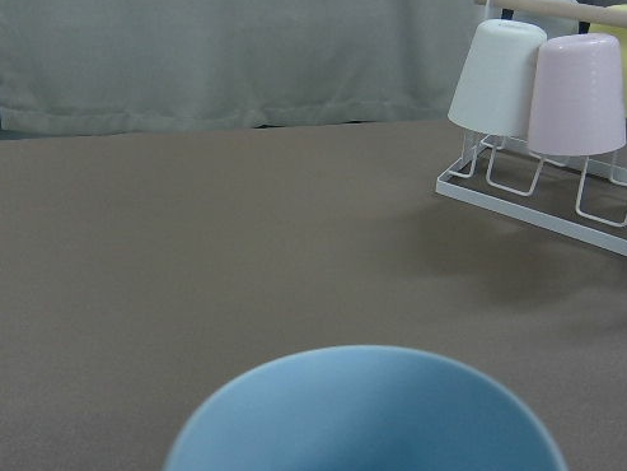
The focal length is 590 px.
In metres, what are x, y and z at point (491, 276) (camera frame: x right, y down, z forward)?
(0.143, 0.033, 0.473)

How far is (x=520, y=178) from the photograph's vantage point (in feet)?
1.961

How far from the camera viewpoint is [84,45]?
1193 millimetres

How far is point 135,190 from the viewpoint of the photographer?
59.4 centimetres

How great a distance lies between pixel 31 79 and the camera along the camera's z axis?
122.3 cm

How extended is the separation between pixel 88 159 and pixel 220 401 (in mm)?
553

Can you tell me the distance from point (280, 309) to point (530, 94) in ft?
0.877

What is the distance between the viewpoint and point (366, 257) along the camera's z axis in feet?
1.630

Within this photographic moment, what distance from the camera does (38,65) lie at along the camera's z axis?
120.7 cm

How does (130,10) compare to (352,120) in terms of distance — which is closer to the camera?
(130,10)

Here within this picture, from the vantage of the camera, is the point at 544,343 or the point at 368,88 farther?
the point at 368,88

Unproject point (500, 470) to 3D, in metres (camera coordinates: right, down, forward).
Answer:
(0.049, 0.061, 0.153)

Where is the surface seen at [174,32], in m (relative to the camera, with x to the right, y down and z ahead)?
(-0.278, -0.407, 1.194)

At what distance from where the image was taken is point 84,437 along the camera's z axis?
35.5 cm

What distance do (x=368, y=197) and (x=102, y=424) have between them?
31.9 cm

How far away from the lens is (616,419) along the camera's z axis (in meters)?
0.358

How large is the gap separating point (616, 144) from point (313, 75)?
35.02 inches

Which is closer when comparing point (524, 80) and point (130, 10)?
point (524, 80)

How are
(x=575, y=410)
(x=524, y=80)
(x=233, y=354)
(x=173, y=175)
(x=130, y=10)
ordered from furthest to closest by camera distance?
(x=130, y=10), (x=173, y=175), (x=524, y=80), (x=233, y=354), (x=575, y=410)

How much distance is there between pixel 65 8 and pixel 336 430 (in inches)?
47.34

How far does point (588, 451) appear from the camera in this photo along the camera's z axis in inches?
13.40

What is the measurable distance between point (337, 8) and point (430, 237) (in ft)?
2.689

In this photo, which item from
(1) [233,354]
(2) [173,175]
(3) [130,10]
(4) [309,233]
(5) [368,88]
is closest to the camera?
(1) [233,354]
